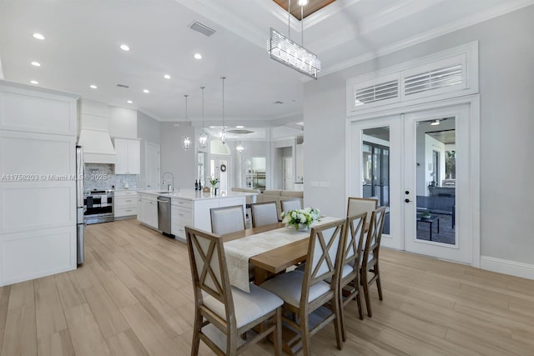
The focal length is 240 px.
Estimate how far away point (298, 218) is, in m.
2.324
